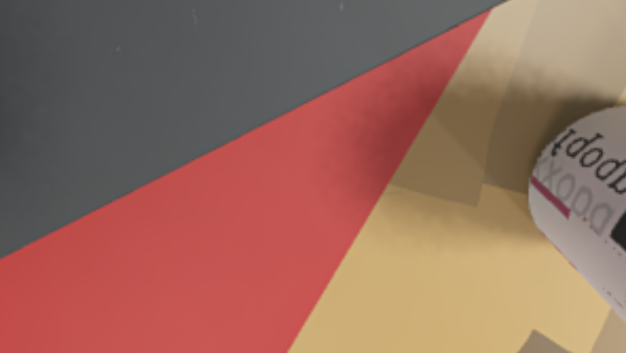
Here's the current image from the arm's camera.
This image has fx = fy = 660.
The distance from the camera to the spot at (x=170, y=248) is two hundred twenty-five millimetres.
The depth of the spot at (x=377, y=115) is two hundred fifteen millimetres.
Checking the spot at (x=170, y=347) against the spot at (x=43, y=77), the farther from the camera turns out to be the spot at (x=170, y=347).
